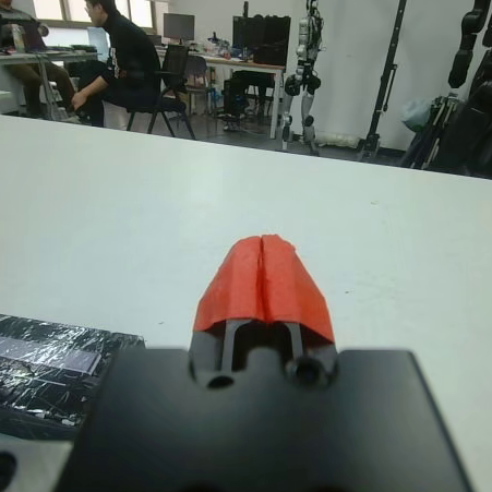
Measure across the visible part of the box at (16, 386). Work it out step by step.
Real size ~ 6.3 cm
Edge pixels: (9, 435), (27, 318)
Size in the image = sqrt((27 - 9)**2 + (435 - 318)**2) = 118 px
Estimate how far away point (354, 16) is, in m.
3.102
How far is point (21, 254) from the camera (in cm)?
29.0
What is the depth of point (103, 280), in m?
0.266
